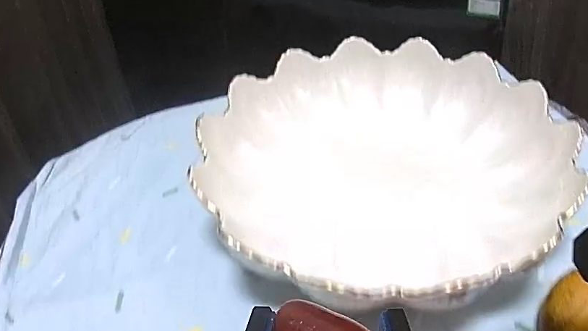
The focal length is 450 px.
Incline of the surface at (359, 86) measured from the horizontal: 47 degrees
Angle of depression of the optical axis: 38 degrees
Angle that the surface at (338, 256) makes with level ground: 5 degrees
